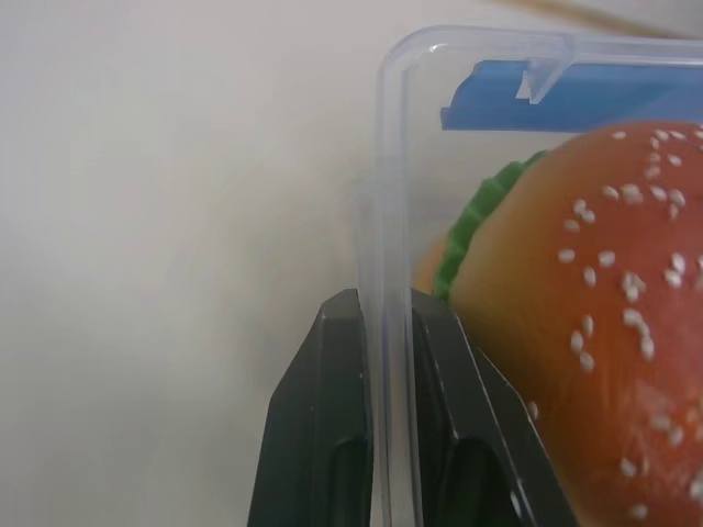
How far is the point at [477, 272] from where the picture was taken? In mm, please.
80 mm
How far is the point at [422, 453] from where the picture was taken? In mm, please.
65 mm
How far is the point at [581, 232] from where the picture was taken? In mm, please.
69 mm
